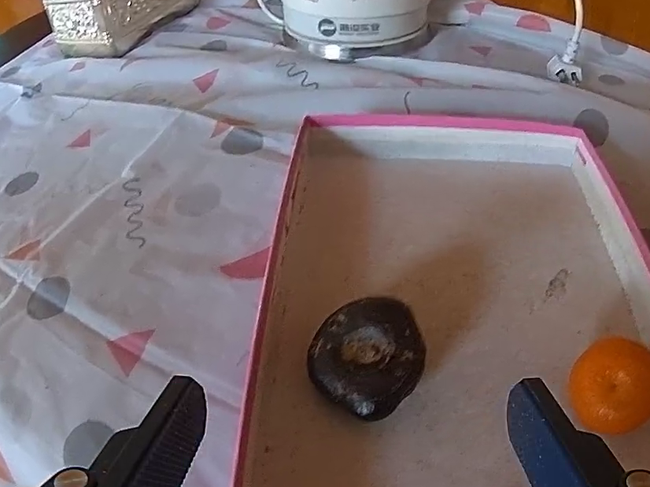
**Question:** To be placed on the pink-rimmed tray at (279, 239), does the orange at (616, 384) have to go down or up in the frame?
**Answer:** up

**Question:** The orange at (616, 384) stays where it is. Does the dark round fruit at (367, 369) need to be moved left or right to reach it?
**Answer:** right

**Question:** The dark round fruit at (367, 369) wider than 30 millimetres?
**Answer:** yep

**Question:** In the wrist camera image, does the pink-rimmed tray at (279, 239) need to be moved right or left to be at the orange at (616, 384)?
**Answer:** right

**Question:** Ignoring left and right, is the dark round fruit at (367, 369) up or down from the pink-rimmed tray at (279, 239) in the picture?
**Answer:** down

